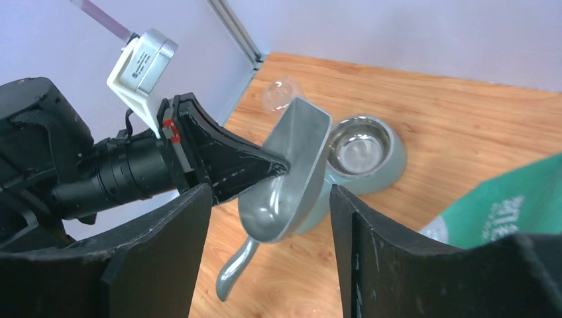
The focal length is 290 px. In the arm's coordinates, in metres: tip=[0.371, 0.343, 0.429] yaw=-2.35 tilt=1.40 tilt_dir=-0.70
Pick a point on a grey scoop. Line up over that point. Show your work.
Grey scoop: at (276, 205)
Where the gripper would land: (374, 276)
Gap right in the picture ≈ -0.055 m
Gap up in the picture ≈ 0.043 m
Picture right, in the arm's axes = (cos(yaw), sin(yaw)) = (cos(-2.35), sin(-2.35)) = (-0.703, -0.711)
Picture up, in the arm's axes = (-sin(yaw), cos(yaw)) = (0.711, -0.703)
Move = gap right × picture right + gap up × picture up = -0.055 × (-0.703, -0.711) + 0.043 × (0.711, -0.703) = (0.069, 0.009) m
Goal = tip + move = (0.371, 0.343) + (0.069, 0.009) = (0.440, 0.352) m
Length of the move = √(0.069² + 0.009²) = 0.070 m
Lined up to begin with (within 0.02 m)? 0.070 ≥ 0.02, so no
